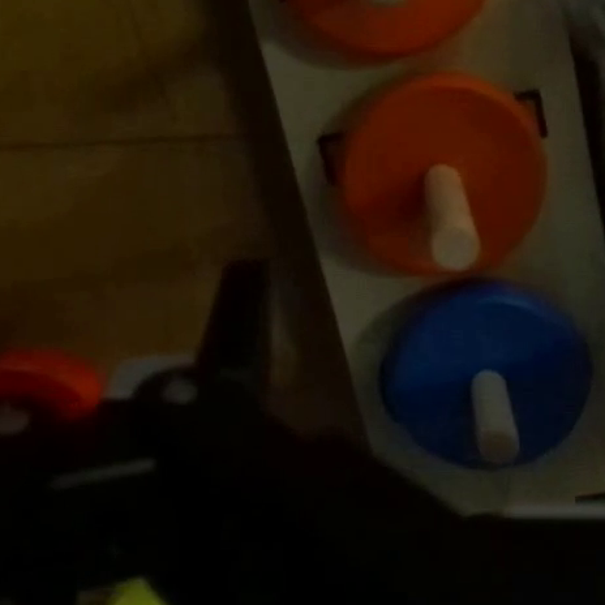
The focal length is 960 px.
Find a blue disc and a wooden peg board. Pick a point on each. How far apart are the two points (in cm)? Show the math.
Blue disc: at (481, 329), depth ≈ 17.3 cm
Wooden peg board: at (510, 48), depth ≈ 16.5 cm
Difference across the image ≈ 5.0 cm
Depth difference = 17.3 − 16.5 = 0.8 cm
Straight-line distance = √(difference across the image² + depth difference²) = √(5.0² + 0.8²) = 5.1 cm
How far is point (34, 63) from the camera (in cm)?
18.7
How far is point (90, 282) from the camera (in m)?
0.20
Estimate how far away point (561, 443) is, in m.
0.19
